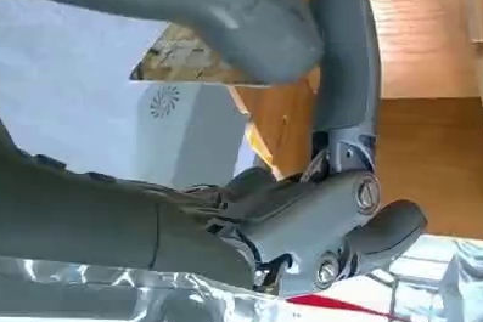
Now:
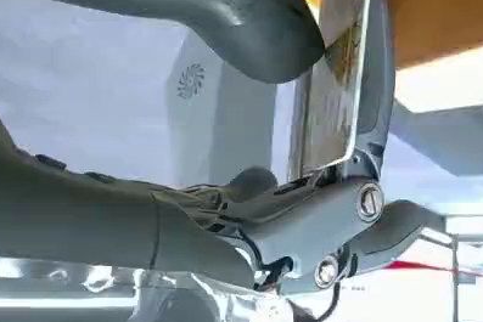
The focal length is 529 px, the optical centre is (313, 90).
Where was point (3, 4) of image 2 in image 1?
out of view
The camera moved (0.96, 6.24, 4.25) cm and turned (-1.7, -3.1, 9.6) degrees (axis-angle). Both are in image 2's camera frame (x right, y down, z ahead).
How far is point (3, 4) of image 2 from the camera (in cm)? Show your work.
Match in image 1: out of view, so can't triangulate
Depth ~ 202.8 cm
